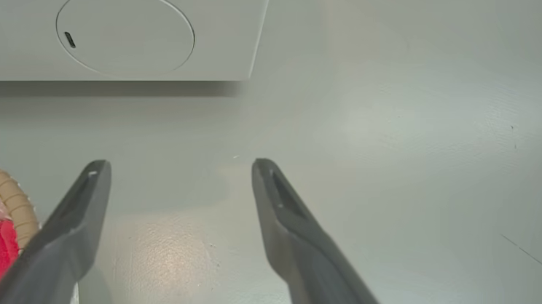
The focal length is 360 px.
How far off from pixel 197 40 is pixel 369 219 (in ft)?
0.772

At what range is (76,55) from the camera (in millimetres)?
314

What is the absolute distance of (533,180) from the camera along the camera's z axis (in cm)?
41.4

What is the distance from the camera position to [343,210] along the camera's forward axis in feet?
1.209

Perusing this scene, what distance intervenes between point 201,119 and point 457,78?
303 millimetres

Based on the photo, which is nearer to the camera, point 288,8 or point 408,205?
point 408,205

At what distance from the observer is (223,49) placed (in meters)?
0.338

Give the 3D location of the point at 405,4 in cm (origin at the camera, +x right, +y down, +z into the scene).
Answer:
(17.3, -19.6, 51.9)

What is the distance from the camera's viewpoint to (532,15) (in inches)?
21.19

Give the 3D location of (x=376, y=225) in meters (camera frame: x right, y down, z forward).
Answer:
(0.097, 0.070, 0.365)

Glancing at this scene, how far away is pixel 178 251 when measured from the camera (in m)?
0.323

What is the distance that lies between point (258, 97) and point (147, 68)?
0.132m

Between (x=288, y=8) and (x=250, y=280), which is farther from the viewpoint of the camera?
(x=288, y=8)

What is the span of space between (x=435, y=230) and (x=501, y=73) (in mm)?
229

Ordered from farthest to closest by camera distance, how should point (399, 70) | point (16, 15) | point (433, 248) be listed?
1. point (399, 70)
2. point (433, 248)
3. point (16, 15)

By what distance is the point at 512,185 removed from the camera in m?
0.407

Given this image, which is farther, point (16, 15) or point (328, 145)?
point (328, 145)

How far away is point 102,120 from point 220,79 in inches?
5.52

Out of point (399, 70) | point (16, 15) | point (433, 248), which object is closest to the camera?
point (16, 15)

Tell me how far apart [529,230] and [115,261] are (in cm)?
39.3

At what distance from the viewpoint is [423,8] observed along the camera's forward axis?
20.42 inches

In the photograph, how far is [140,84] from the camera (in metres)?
0.406

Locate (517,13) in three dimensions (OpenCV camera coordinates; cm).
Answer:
(31.8, -18.2, 53.6)
